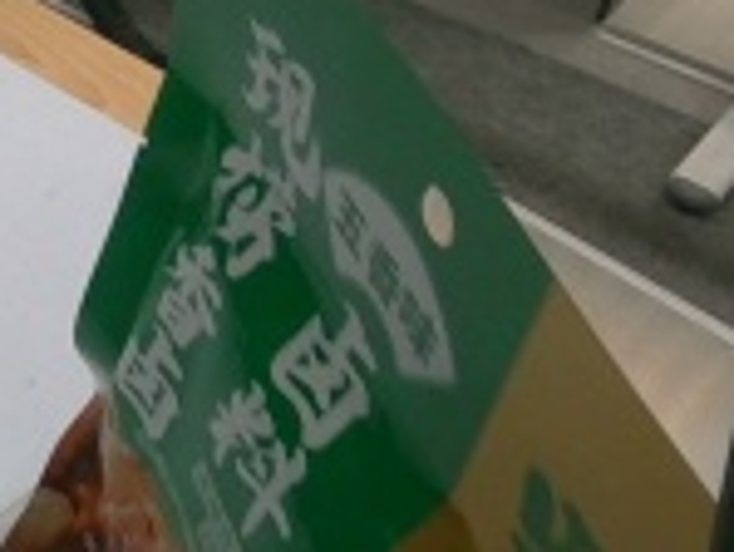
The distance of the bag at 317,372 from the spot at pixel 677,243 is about 52.8 inches.
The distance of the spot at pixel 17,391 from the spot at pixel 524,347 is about 11.0 inches.
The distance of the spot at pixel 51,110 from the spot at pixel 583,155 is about 45.9 inches.
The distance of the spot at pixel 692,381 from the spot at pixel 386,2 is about 58.1 inches.
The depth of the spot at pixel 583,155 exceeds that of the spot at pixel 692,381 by 47.9 inches.
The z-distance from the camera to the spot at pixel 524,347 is 5.4 inches.
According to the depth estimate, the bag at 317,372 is 7.4 inches from the camera.
